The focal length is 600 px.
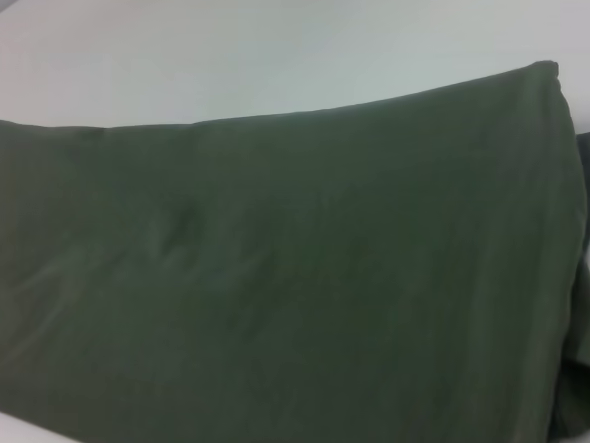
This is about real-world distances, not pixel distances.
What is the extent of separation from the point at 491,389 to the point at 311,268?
108mm

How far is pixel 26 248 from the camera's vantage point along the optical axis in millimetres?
406

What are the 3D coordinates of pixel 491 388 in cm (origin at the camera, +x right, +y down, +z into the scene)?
(7.3, 6.2, 22.3)

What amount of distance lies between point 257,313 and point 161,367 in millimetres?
51

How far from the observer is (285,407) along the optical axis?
247 mm

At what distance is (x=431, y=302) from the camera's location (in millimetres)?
260

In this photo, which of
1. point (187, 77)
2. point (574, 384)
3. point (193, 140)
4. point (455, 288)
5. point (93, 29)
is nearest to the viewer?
point (574, 384)

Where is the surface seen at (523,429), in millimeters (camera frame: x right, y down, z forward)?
(79, 72, 209)

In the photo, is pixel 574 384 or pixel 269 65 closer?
pixel 574 384

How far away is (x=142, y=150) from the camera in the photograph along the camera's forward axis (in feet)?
1.485

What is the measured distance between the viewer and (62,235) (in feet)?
1.319

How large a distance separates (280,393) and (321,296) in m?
0.052

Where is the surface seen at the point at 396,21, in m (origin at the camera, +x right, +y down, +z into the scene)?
(0.080, -0.157, 0.478)

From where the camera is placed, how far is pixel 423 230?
0.293 m

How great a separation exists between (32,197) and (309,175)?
0.738 feet

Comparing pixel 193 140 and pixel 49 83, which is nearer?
pixel 193 140

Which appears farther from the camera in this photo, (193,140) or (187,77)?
(187,77)

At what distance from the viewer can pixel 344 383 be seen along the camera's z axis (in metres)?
0.246

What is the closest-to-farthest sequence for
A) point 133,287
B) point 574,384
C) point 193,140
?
point 574,384
point 133,287
point 193,140

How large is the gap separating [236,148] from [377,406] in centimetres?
22.6

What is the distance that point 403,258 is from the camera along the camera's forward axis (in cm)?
28.4

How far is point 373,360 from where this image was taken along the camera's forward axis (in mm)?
249

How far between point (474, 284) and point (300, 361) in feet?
0.270
